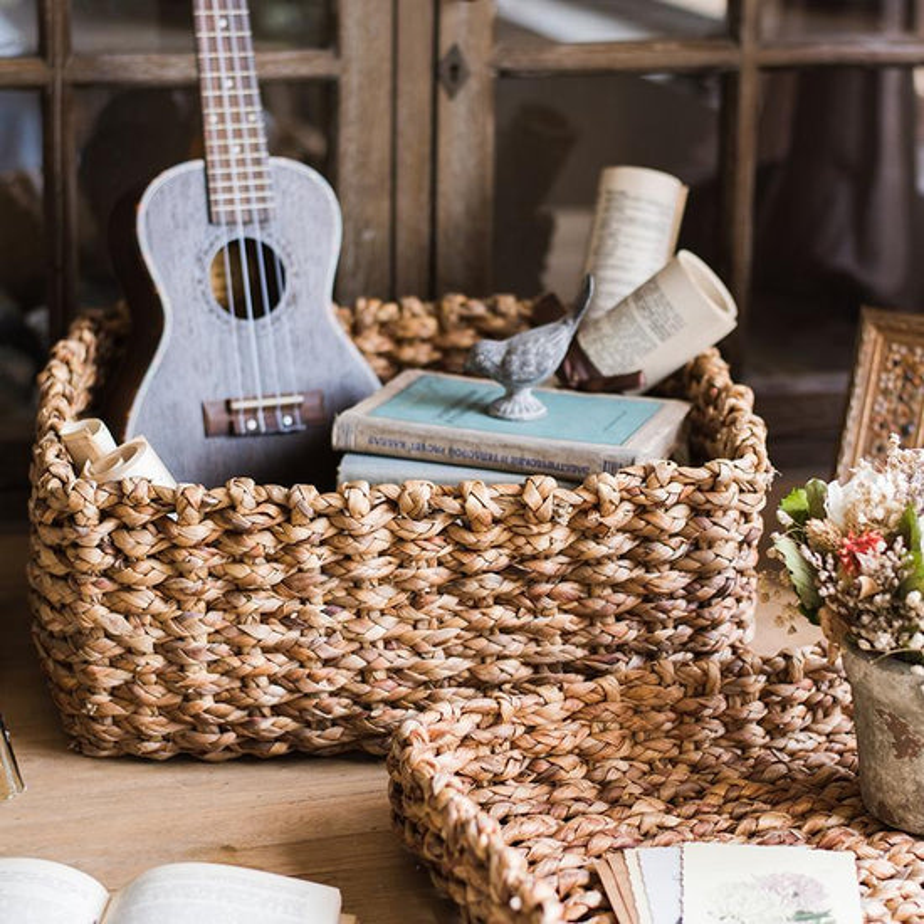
The length of the woven straw basket @ <372, 570> is about 0.42 m.
The range from the camera to the hardcover book @ <508, 444> is 1.41 m.
The depth of the ceramic bird figurine is 1.43 m.
The maximum extent of the ukulele bridge is roughly 0.08 m.
The ceramic bird figurine measures 0.05 m across.
